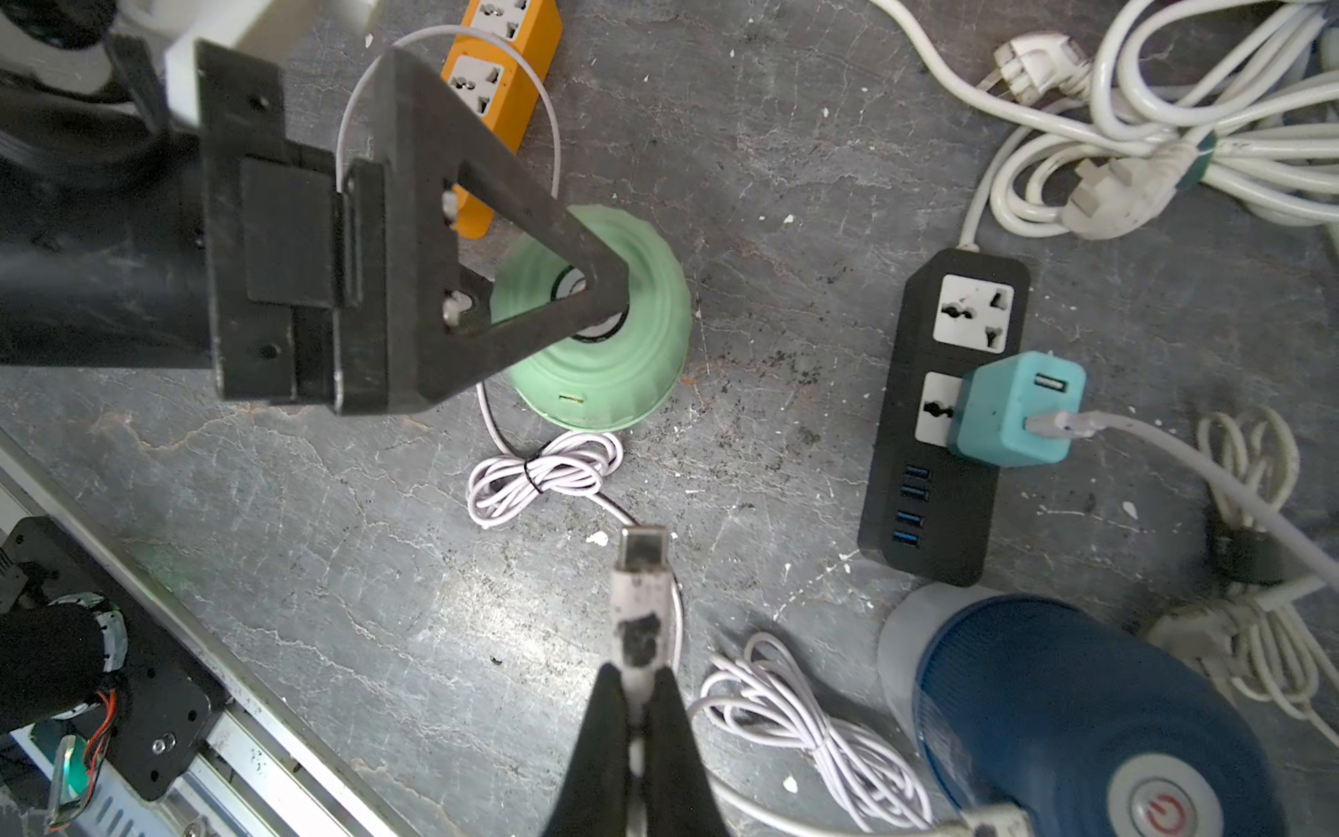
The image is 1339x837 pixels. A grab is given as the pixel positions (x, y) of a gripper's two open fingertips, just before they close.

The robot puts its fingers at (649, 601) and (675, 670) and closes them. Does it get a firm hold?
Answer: No

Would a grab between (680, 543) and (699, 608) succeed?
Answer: No

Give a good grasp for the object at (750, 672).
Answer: [[734, 621], [753, 691]]

